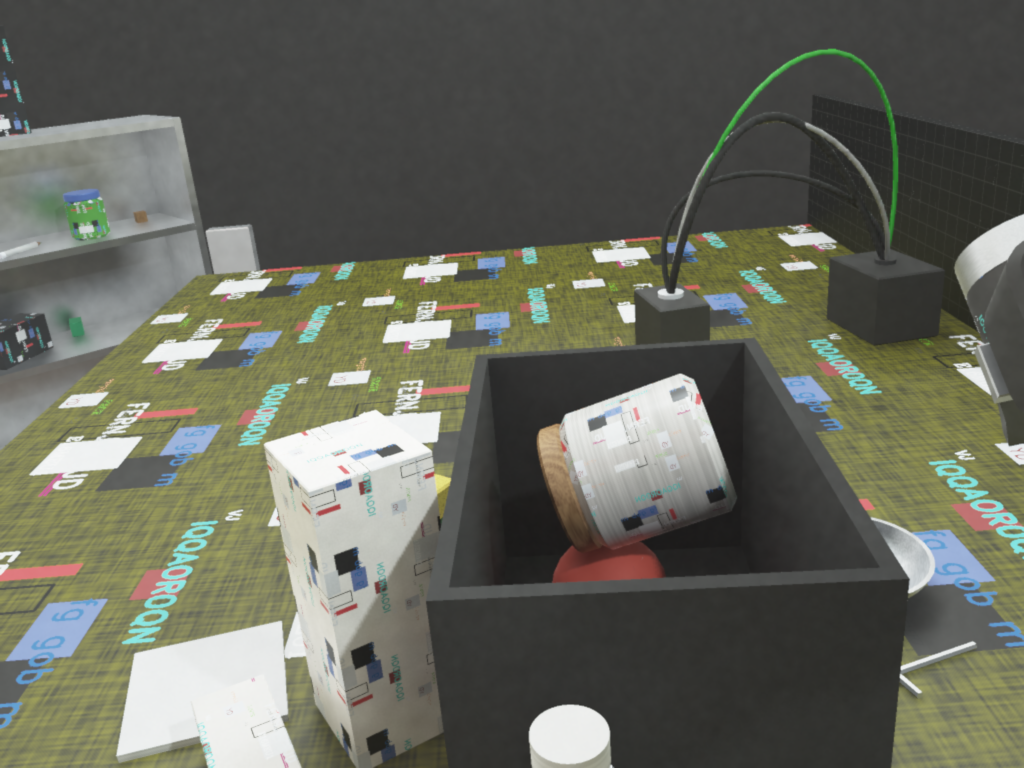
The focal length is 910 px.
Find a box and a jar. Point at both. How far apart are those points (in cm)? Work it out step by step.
Box: pixel (363, 577), depth ≈ 48.7 cm
Jar: pixel (635, 466), depth ≈ 51.7 cm
Difference across the image ≈ 15.9 cm
Depth difference = 51.7 - 48.7 = 3.0 cm
Total distance = √(difference across the image² + depth difference²) = √(15.9² + 3.0²) = 16.2 cm
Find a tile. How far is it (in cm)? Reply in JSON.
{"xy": [192, 677], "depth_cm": 60.8}
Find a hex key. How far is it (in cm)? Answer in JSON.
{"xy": [930, 662], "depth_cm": 56.9}
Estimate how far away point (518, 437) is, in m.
0.678
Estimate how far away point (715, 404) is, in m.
0.663
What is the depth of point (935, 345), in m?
1.070
